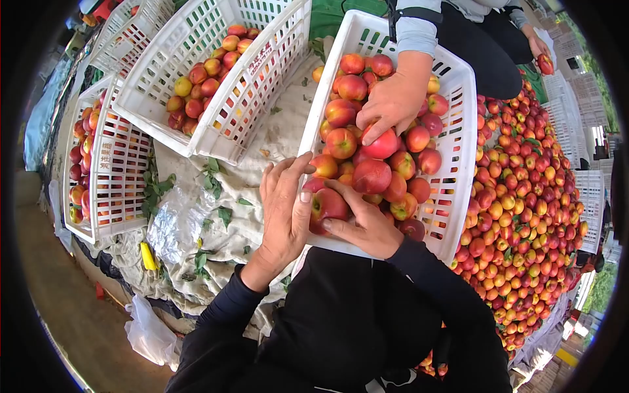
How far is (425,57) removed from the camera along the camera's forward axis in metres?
0.241

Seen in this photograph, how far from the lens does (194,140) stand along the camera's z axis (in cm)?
28.7

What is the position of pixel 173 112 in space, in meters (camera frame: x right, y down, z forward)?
(-0.454, -0.253, 0.461)

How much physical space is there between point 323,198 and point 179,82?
1.872 feet

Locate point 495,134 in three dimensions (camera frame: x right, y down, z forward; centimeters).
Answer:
(83.9, -28.9, 65.5)

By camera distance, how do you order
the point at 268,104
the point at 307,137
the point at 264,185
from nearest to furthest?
the point at 264,185
the point at 307,137
the point at 268,104

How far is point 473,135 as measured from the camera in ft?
1.110

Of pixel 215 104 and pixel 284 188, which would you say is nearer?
pixel 284 188

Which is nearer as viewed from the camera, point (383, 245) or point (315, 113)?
point (383, 245)

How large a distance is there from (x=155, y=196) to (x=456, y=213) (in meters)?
0.887

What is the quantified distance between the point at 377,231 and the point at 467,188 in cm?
25.2

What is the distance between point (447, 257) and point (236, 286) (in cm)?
39.3

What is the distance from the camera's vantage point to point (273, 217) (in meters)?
0.250

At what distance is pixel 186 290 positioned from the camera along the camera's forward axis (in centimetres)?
54.5

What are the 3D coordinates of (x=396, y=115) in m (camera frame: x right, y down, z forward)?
(0.125, -0.131, 0.298)

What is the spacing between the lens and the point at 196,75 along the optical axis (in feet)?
1.420

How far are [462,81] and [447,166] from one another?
243mm

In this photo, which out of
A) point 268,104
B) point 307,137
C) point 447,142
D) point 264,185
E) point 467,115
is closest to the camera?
point 264,185

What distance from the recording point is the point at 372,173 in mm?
345

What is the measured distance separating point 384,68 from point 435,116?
17.8cm

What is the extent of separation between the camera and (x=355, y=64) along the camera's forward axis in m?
0.408

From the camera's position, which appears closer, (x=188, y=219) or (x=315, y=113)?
(x=315, y=113)

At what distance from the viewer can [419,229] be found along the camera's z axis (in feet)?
1.324
